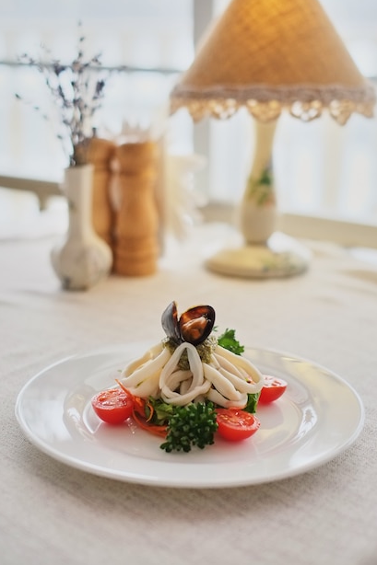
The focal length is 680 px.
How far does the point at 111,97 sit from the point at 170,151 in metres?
1.39

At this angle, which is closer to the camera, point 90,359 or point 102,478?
point 102,478

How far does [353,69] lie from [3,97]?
6.30 feet

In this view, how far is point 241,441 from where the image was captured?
0.64 metres

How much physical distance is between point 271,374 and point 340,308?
0.37m

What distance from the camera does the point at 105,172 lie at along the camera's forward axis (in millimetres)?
1279

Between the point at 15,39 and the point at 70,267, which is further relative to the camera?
the point at 15,39

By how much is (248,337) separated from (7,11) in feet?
8.36

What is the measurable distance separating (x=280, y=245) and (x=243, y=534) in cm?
87

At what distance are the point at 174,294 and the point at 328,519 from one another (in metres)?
0.67

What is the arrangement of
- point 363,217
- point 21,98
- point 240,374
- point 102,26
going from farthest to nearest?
point 102,26 > point 363,217 > point 21,98 > point 240,374

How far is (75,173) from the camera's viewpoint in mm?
1156

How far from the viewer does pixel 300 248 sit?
4.48 feet

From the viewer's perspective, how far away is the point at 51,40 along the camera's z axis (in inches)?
113

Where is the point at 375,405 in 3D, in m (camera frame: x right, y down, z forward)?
(0.21, 0.14, 0.78)

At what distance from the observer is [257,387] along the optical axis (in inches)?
26.4

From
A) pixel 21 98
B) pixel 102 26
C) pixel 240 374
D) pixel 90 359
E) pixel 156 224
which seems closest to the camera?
pixel 240 374

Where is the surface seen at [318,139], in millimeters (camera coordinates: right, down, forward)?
(467, -515, 2461)

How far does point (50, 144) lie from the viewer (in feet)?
8.54

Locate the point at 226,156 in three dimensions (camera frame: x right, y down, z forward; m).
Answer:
(0.13, -0.43, 2.36)

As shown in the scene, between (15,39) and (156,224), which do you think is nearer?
(156,224)

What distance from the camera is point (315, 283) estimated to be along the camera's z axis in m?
1.24

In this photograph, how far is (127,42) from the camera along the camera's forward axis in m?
2.77
